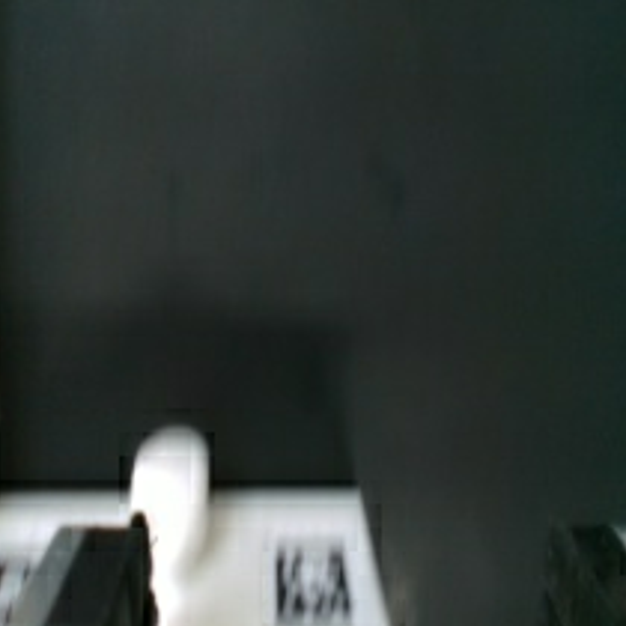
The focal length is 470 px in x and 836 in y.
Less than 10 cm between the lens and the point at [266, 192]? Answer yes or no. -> no
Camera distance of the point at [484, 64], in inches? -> Roughly 5.6 in from the viewpoint.
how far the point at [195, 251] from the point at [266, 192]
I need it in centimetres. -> Around 2.4 cm, point to point.
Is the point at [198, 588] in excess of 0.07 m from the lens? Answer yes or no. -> yes
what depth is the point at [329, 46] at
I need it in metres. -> Its depth is about 0.137 m.
